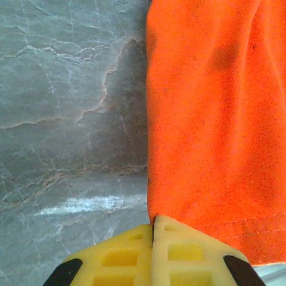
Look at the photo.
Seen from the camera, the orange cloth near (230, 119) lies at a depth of 160mm.
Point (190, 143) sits 148mm from the camera.
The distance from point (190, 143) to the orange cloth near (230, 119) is 37mm.
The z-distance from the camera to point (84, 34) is 129mm.
